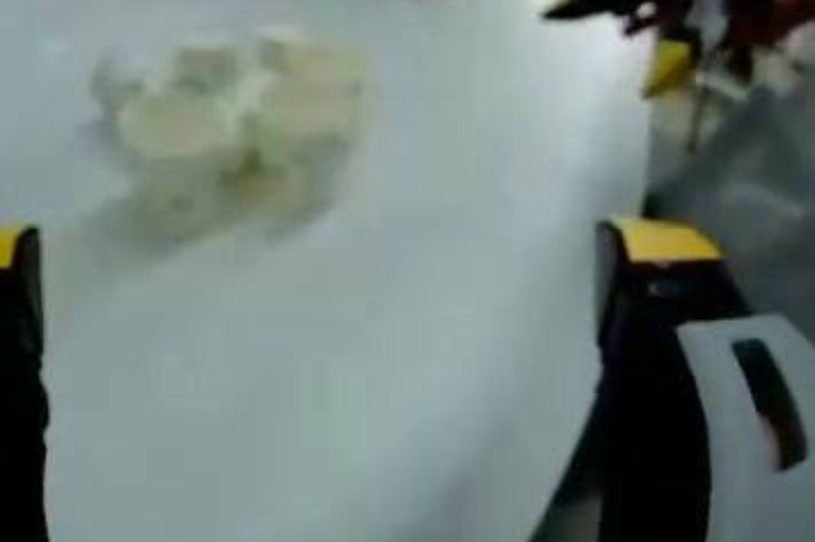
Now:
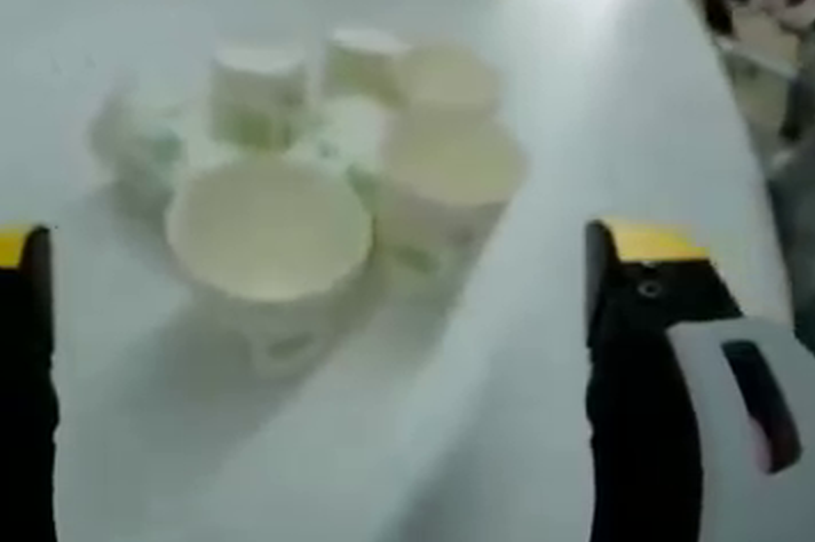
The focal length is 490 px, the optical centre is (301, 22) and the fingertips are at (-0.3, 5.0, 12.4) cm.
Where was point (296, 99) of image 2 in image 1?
[226, 67]
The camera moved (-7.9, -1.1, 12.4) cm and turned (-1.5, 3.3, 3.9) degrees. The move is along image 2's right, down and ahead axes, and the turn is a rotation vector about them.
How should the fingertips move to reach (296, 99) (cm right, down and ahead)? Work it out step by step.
In image 1: (226, 67)
Lens distortion: small
Without the rotation = (226, 67) rotated by (1.5, -3.3, -3.9) degrees = (200, 60)
Shift in x = 200 - 296 = -96 px
Pixels from centre = 200 - 301 = -101 px
Depth = (focal length × move right - pixels from centre × move ahead) / shift = (490 × (-7.9) - (-101) × 12.4) / (-96) = (-3871 - (-1252.4)) / (-96) = -2618.6 / (-96) = 27.3 cm
Right of the camera = (x - centre x) × depth / focal length = (296 - 301) × 27.3 / 490 = -0.3 cm
Down from the camera = (y - centre y) × depth / focal length = (99 - 22) × 27.3 / 490 = 4.3 cm
Offset = (right, down, depth) - fingertips = (-0.3, 4.3, 27.3) - (-0.3, 5.0, 12.4) = (0.0, -0.7, 14.9) cm
Between the fingers? no
